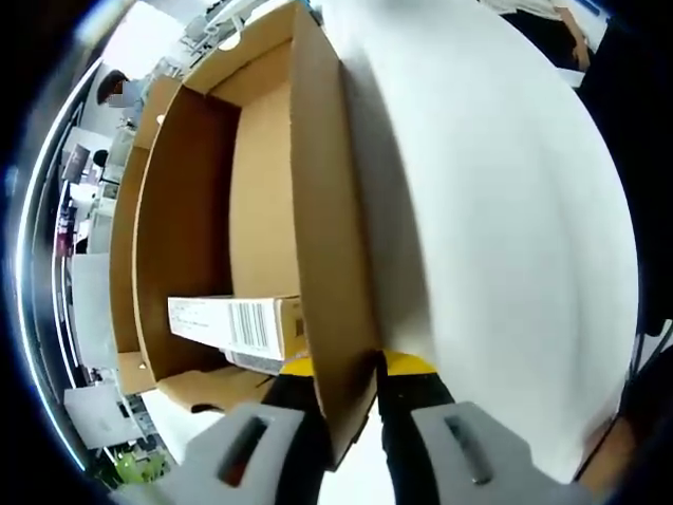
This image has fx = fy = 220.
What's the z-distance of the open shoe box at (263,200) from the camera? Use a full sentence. The open shoe box at (263,200) sits 18.1 centimeters from the camera.
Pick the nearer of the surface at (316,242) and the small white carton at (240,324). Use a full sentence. Measured from the camera, the closer of the surface at (316,242) and the small white carton at (240,324) is the surface at (316,242).
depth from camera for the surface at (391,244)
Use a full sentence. The camera is separated from the surface at (391,244) by 13.9 centimeters.
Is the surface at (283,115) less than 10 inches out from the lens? yep
